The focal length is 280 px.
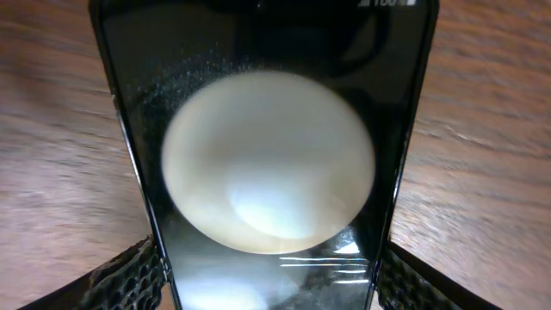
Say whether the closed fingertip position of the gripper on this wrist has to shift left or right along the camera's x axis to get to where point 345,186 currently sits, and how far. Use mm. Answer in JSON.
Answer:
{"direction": "right", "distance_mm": 19}

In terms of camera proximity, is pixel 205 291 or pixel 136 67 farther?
pixel 205 291

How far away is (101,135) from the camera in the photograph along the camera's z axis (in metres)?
0.080

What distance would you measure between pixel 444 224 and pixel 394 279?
0.025 metres

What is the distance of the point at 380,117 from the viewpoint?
6.5 centimetres

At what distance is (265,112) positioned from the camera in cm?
6.3

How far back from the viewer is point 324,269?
3.36 inches

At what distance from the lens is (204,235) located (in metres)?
0.080

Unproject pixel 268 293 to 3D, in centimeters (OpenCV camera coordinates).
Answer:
(-0.3, 4.5, 9.1)

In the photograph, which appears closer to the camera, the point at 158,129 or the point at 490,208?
the point at 158,129

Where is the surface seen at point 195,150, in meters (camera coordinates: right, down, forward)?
(-0.020, -0.001, 0.067)

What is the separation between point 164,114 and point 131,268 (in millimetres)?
43

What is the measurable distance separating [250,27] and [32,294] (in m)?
0.135

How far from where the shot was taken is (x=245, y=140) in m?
0.066

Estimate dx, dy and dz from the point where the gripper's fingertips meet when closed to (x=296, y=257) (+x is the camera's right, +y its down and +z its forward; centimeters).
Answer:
(0.7, -0.4, -1.2)

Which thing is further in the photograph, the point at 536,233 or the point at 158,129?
the point at 536,233

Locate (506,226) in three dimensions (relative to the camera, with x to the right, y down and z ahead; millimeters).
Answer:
(76, 24, 92)

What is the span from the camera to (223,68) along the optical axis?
0.060m

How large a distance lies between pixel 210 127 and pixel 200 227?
0.101 feet

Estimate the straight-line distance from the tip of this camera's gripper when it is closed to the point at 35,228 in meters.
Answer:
0.083

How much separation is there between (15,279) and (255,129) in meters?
0.118

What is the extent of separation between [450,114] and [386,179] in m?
0.025

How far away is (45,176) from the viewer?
8.6cm

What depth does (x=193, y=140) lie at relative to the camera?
66 mm
